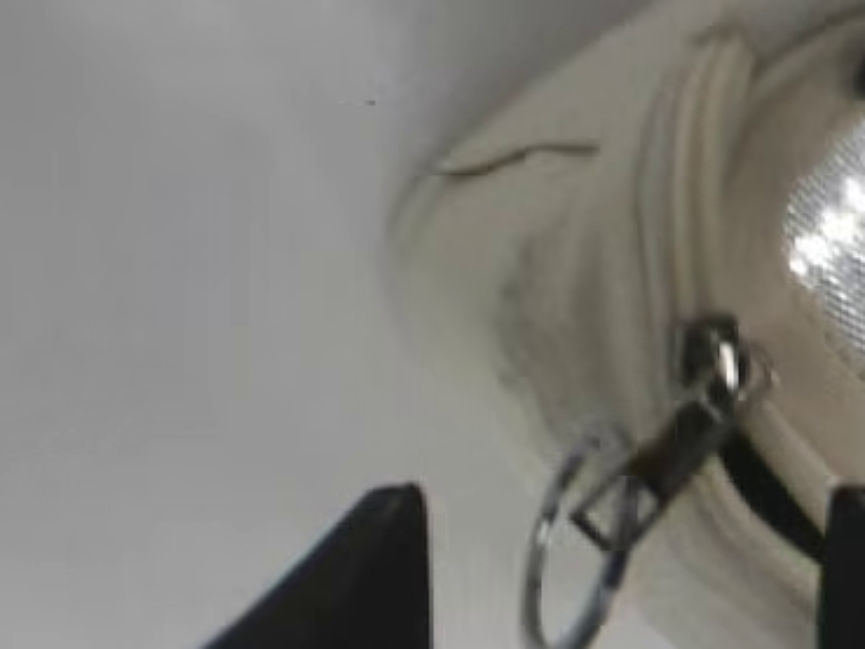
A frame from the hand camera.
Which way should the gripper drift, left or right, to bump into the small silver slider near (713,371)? right
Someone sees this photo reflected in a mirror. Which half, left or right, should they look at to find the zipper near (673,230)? left
